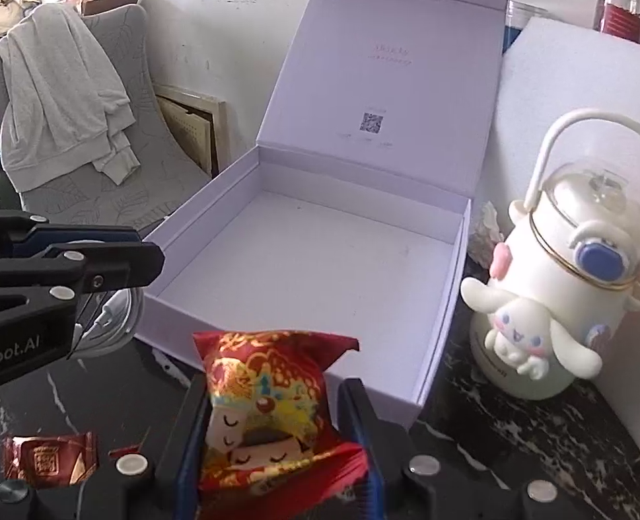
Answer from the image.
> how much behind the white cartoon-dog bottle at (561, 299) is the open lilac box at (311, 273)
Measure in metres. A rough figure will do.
~0.15 m
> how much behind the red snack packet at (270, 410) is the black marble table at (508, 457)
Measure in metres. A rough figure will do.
~0.14 m
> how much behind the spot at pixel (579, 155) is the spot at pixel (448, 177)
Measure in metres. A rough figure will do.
~0.09 m
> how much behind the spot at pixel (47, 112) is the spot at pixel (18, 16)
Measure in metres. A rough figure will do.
~0.76 m
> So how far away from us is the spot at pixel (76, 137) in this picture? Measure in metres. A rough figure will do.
~0.77 m
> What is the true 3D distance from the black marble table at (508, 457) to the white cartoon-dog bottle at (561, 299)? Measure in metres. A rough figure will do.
~0.12 m
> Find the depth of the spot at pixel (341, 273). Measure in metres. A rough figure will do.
~0.35 m
